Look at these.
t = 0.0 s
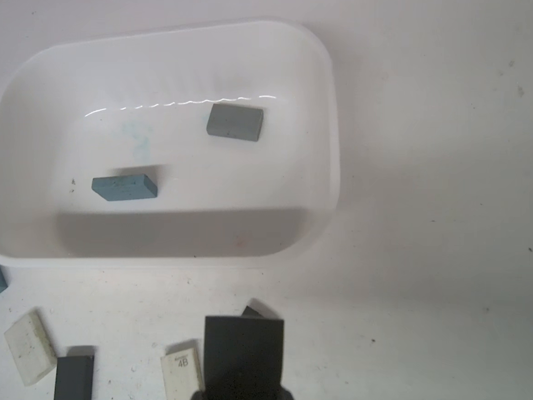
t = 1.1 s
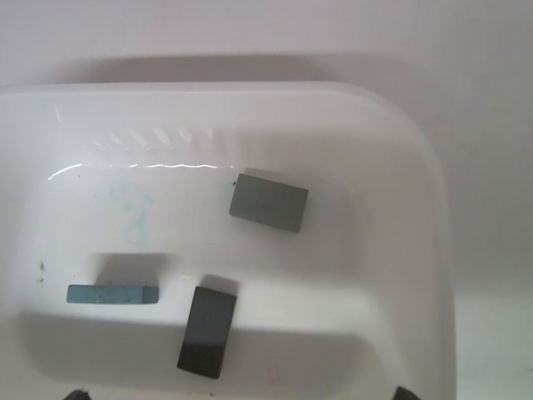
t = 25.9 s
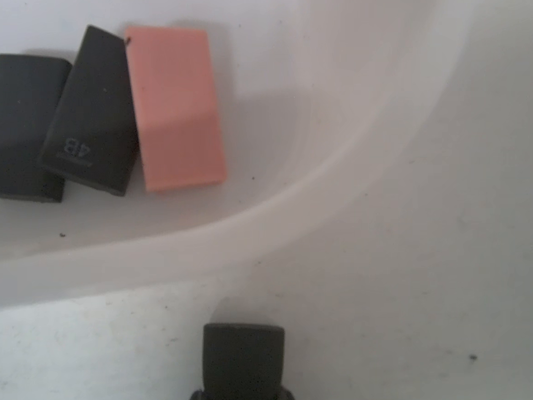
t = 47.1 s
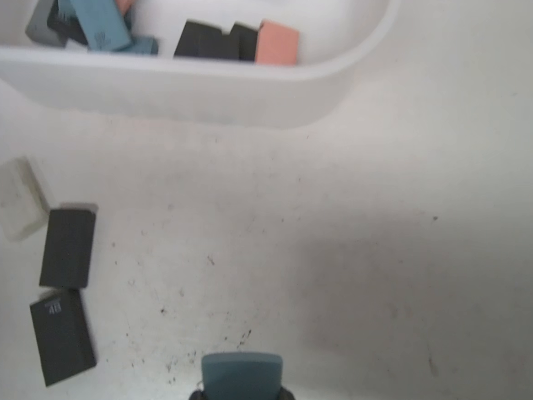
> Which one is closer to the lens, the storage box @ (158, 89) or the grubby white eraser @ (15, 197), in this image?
Pretty sure it's the storage box.
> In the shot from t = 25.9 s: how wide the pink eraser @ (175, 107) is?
0.025 meters, roughly.
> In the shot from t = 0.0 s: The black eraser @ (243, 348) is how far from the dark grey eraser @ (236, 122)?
My estimate is 0.206 meters.
